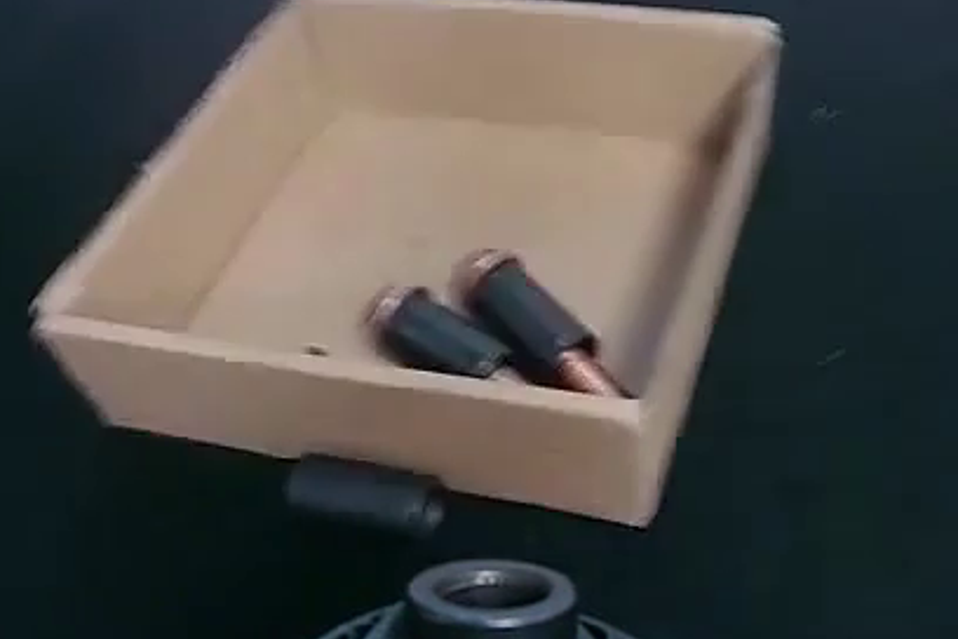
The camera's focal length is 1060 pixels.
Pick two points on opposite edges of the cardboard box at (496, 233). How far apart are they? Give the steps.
Real size ≈ 16.9 cm
Endpoints: (148, 166), (725, 277)
Size in pixels = √((725 − 148)² + (277 − 166)²) = 588 px
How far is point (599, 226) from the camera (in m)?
0.331
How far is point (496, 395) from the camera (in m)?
0.235
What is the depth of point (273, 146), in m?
0.350
